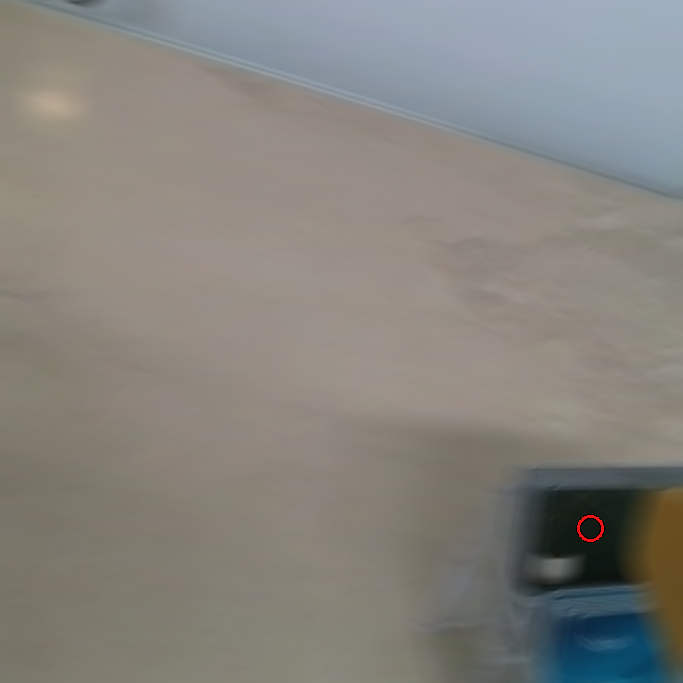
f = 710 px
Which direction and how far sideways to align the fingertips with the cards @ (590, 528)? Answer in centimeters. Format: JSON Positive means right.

{"right_cm": 10.3}

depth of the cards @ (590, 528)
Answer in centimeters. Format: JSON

{"value_cm": 23.1}

